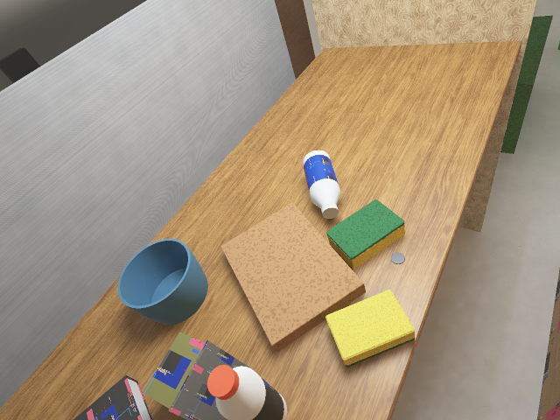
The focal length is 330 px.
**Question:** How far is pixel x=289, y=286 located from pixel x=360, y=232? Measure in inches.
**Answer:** 5.9 in

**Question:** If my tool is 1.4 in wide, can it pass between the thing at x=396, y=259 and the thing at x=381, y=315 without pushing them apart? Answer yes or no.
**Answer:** yes

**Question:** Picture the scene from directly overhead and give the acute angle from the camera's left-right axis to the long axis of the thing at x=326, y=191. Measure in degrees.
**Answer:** 84 degrees

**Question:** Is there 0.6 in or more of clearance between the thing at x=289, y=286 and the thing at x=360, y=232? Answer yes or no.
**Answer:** no

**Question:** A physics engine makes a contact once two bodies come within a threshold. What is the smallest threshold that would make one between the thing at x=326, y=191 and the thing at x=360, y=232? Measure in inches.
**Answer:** 1.1 in

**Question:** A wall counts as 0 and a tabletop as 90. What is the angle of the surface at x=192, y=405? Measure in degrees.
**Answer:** 27 degrees

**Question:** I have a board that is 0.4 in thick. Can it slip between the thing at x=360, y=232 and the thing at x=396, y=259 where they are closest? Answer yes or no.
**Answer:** yes

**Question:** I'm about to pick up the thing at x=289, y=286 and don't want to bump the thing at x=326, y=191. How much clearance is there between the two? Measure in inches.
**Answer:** 1.0 in

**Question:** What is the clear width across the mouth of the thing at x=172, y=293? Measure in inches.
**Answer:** 5.0 in

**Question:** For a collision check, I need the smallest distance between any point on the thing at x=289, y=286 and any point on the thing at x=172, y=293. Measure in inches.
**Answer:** 1.9 in

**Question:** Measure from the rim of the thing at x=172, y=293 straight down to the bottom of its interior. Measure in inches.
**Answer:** 3.2 in

